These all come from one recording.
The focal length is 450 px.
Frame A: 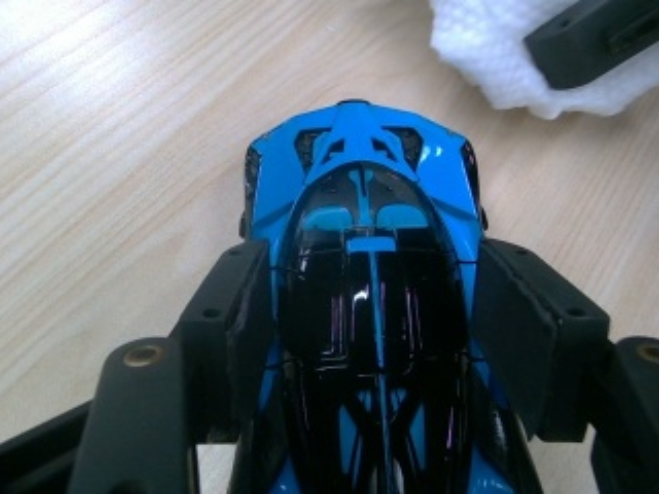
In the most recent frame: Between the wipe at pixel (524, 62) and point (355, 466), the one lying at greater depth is the wipe at pixel (524, 62).
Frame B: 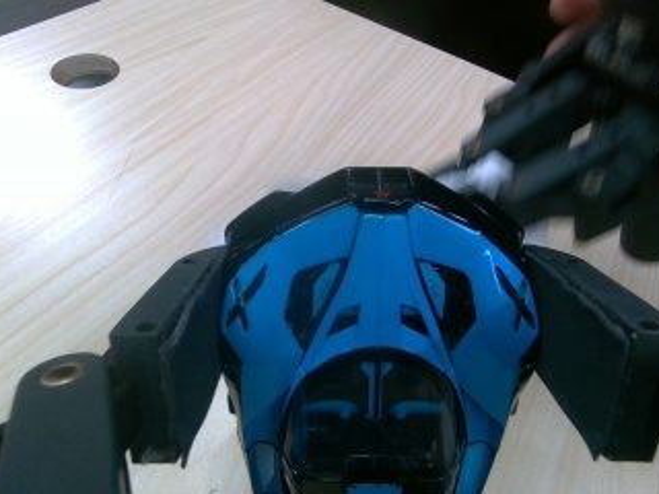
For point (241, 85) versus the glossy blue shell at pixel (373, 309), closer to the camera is the glossy blue shell at pixel (373, 309).
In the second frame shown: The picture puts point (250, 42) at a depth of 0.405m.
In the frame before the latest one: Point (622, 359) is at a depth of 0.061m.
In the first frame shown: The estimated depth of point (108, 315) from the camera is 0.134m.
